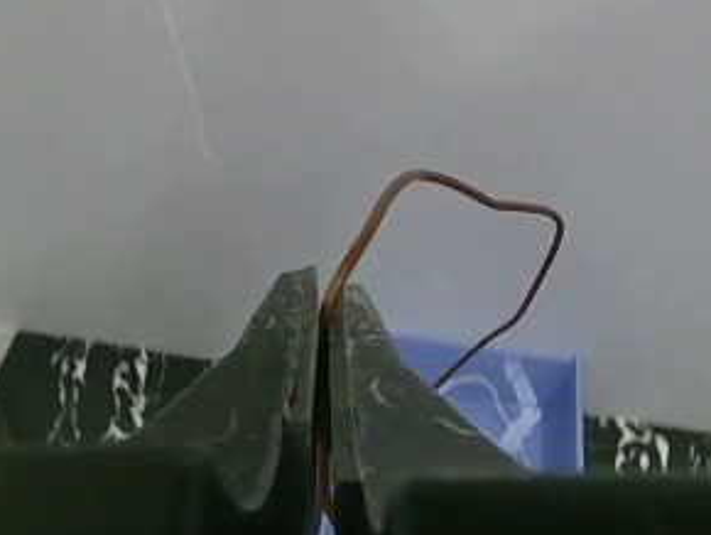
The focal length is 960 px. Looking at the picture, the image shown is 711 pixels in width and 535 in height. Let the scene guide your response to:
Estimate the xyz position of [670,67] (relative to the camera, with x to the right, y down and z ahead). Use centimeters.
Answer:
(16.8, -10.7, 50.5)

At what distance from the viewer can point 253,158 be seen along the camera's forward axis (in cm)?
60.3

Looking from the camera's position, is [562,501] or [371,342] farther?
[371,342]

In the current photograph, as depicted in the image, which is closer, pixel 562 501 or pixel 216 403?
pixel 562 501

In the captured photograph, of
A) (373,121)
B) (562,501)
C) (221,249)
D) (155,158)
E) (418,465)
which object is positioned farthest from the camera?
(221,249)

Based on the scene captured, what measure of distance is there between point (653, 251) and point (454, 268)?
5.12 inches

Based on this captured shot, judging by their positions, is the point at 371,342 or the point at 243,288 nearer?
the point at 371,342

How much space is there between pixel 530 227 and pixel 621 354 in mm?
147

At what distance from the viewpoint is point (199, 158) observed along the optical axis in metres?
0.610

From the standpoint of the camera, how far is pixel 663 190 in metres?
0.572

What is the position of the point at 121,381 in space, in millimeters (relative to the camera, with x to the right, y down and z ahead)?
(-186, 90, 769)

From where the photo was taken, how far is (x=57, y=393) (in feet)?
2.492

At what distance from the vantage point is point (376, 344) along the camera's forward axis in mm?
118

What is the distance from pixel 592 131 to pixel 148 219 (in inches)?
12.08

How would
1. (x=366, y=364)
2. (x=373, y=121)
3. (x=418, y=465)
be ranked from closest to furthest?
(x=418, y=465) → (x=366, y=364) → (x=373, y=121)

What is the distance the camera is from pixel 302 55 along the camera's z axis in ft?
1.748

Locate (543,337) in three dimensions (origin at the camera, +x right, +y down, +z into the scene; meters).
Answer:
(0.135, 0.049, 0.697)

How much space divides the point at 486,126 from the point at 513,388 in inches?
9.95

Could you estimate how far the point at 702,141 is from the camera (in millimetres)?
540

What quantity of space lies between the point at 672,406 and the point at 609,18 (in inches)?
14.20

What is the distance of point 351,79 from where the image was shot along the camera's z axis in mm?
542

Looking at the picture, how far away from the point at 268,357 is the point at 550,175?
48.8 centimetres

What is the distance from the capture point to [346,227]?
63.9cm
